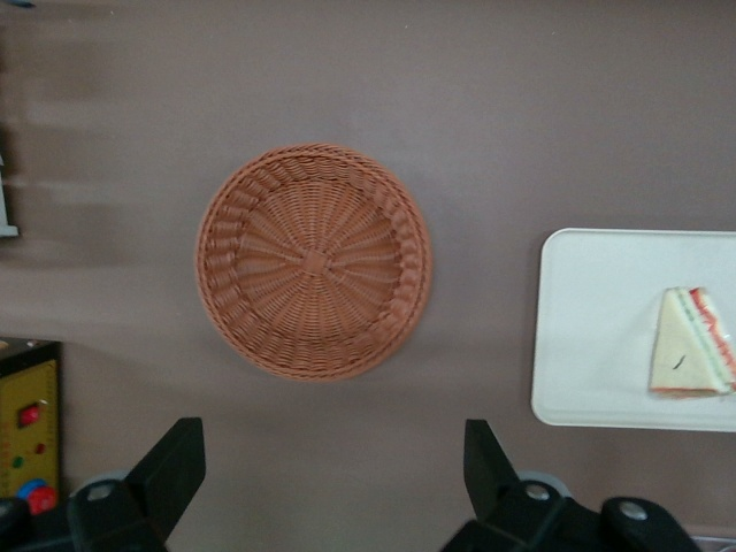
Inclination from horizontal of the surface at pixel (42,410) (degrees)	90°
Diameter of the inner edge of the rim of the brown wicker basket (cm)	28cm
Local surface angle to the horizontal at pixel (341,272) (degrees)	1°
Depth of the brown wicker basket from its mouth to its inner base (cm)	4cm
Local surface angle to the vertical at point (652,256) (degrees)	90°
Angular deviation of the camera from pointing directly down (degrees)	6°
